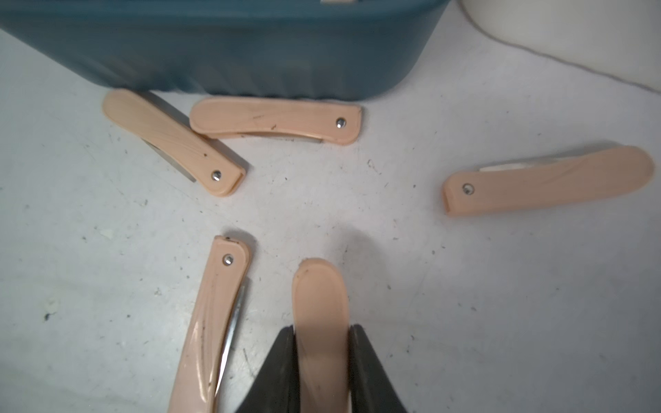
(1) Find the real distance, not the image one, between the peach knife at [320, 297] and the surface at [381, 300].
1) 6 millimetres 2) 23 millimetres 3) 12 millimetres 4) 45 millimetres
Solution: 4
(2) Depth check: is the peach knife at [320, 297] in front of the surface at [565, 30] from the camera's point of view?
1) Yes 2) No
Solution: 1
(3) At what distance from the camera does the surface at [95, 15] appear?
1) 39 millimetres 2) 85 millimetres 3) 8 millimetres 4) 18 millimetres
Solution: 2
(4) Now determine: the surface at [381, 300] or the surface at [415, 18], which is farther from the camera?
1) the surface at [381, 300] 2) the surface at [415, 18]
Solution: 1
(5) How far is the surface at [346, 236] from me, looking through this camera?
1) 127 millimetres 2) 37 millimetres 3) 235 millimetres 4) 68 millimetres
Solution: 1
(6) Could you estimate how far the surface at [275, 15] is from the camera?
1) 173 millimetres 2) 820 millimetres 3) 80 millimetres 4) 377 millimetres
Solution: 3
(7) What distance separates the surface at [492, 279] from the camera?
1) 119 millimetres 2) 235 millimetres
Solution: 1
